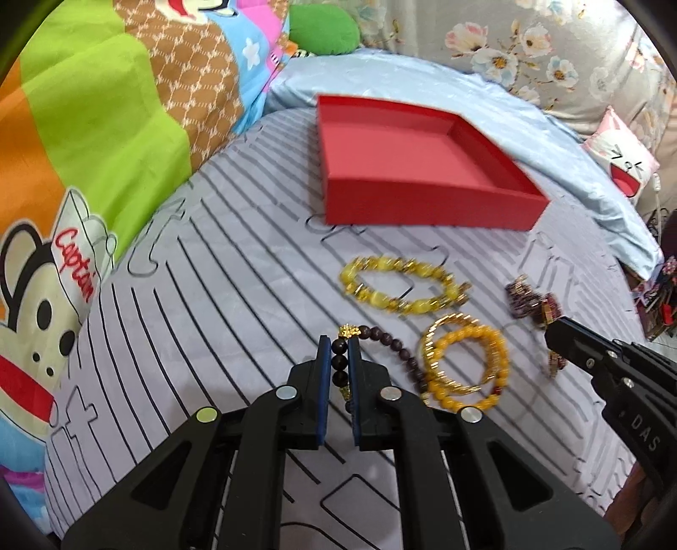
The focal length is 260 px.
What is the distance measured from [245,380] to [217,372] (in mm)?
19

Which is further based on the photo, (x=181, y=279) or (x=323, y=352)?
(x=181, y=279)

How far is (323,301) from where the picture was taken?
0.174 meters

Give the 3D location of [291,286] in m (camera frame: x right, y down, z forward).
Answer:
(-0.033, 0.007, 0.179)

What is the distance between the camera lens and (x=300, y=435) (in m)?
0.065

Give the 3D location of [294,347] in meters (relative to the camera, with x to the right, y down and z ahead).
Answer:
(-0.027, 0.044, 0.154)

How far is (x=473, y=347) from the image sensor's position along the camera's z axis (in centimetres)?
16.2

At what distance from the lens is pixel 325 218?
20.8cm

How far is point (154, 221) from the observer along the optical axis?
0.205 meters

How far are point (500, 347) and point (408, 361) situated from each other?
72 mm

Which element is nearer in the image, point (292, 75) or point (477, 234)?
point (477, 234)

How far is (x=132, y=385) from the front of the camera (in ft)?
0.395

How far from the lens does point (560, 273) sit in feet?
0.696

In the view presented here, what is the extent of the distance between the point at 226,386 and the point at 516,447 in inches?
5.75

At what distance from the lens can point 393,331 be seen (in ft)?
0.543

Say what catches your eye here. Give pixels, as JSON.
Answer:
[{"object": "cartoon monkey blanket", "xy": [64, 191]}]

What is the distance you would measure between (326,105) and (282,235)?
0.821 feet

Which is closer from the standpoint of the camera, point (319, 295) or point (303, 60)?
point (319, 295)
